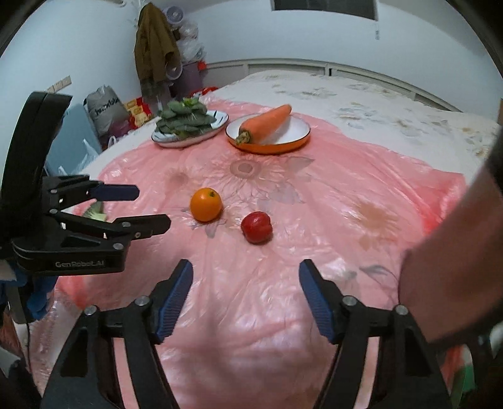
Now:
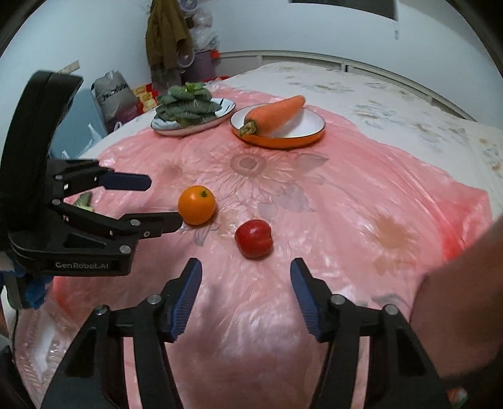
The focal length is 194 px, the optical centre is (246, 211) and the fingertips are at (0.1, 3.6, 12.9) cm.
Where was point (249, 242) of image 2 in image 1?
[254, 229]
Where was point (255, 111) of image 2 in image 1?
[247, 122]
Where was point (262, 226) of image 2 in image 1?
[263, 215]
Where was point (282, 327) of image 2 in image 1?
[287, 294]
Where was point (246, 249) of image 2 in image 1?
[251, 235]
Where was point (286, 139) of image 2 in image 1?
[277, 145]
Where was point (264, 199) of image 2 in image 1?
[262, 196]
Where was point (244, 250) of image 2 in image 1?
[249, 237]
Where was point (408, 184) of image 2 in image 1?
[387, 176]
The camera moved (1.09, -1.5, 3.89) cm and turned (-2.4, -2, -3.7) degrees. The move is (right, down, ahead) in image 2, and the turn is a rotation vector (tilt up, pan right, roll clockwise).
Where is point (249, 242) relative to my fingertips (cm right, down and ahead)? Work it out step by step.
In image 1: (254, 229)
Lens distortion: small
Without the rotation = (254, 229) rotated by (2.4, 2, 3.7) degrees = (260, 222)
Disparity in y = 222 - 242 = -20 px
Pixels from centre = 222 - 211 = 11 px
Depth = (focal length * move down - pixels from centre * move ahead) / disparity = (194 * (-1.5) - 11 * 3.89) / (-20) = (-291 - 42.79) / (-20) = -333.79 / (-20) = 16.7 cm
Right of the camera = (x - centre x) * depth / focal length = (249 - 246) * 16.7 / 194 = 0.3 cm
Down from the camera = (y - centre y) * depth / focal length = (242 - 211) * 16.7 / 194 = 2.7 cm
Offset = (right, down, depth) - fingertips = (0.3, 2.7, 16.7) - (0.1, 3.6, 12.9) = (0.2, -0.9, 3.8) cm
Would closing now pinch that exact spot? no
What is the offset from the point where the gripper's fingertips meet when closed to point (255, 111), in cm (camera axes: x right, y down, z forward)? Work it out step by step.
In image 1: (247, 122)
Lens distortion: small
Without the rotation = (247, 122) rotated by (2.4, 2, 3.7) degrees = (260, 112)
Disparity in x = 260 - 255 = 5 px, too small to triangulate
Estimated depth ~ 27.8 cm
Right of the camera ~ 1.4 cm
Down from the camera ~ -15.7 cm
Offset = (right, down, depth) - fingertips = (1.4, -15.7, 27.8) - (0.1, 3.6, 12.9) = (1.3, -19.3, 14.9) cm
Would closing now pinch that exact spot? no
